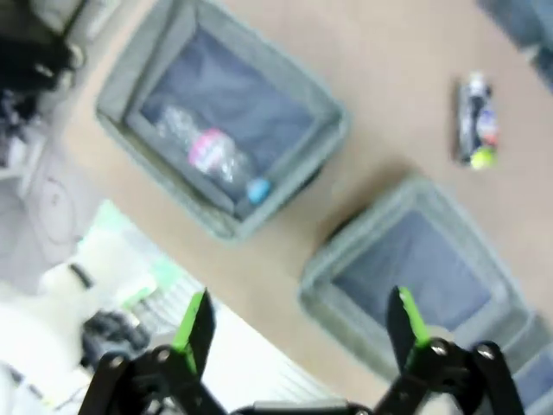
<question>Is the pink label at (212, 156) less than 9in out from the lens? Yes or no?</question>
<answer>No.</answer>
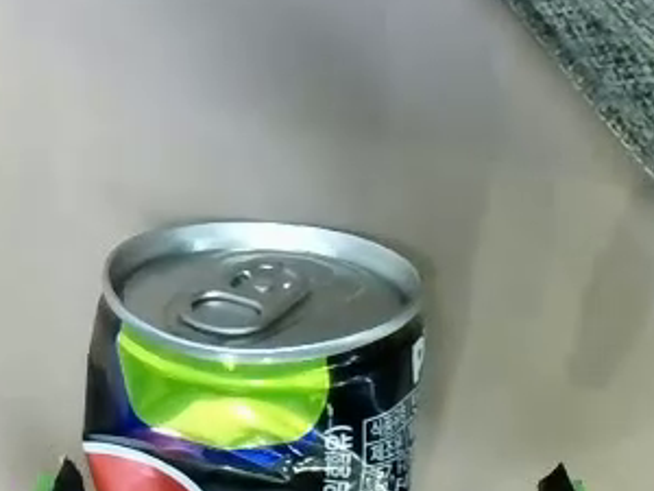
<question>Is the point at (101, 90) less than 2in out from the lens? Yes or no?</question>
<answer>No.</answer>
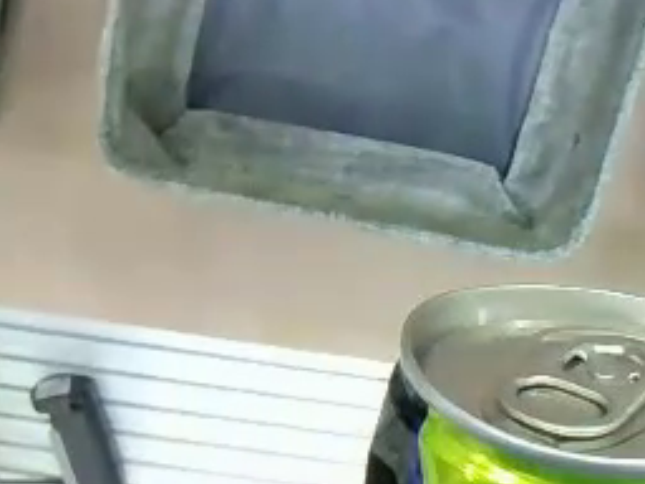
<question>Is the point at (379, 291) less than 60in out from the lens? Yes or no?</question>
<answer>Yes.</answer>
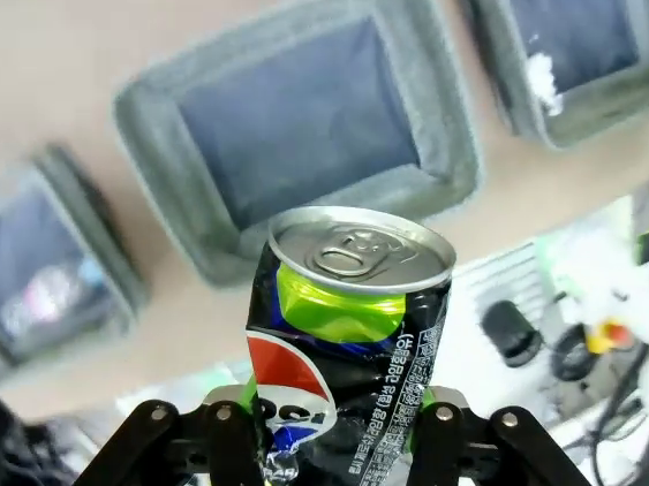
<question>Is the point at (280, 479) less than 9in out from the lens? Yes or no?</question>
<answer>Yes.</answer>
